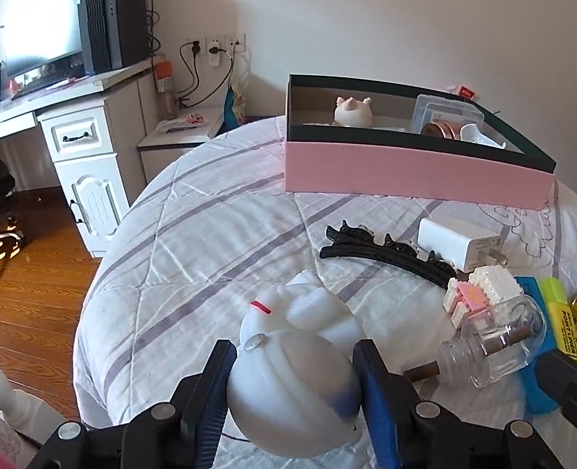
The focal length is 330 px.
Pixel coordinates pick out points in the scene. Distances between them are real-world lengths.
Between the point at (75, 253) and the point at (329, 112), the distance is 1.35 m.
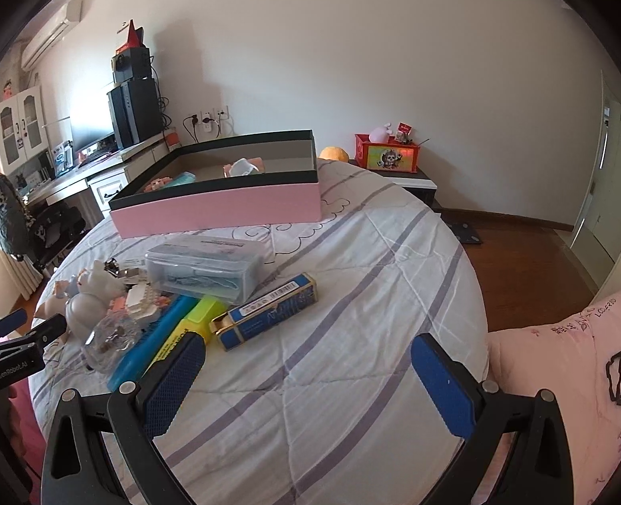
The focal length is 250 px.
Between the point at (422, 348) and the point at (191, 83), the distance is 1.62 m.
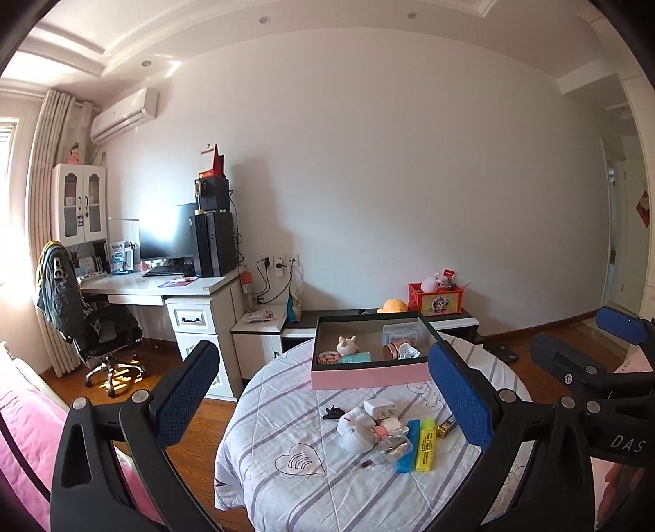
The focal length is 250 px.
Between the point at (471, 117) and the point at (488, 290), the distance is 1.35 m.
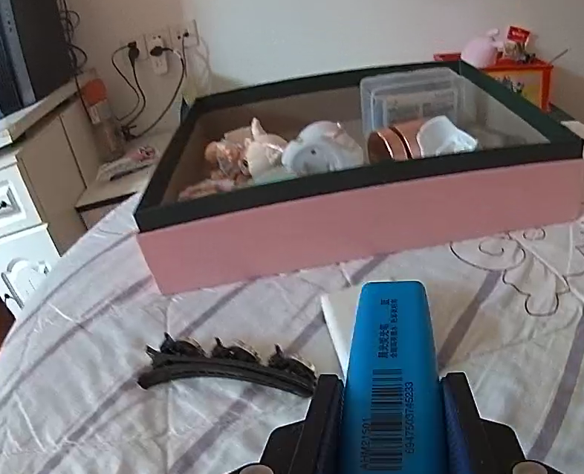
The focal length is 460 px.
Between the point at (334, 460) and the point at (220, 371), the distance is 0.13 m.
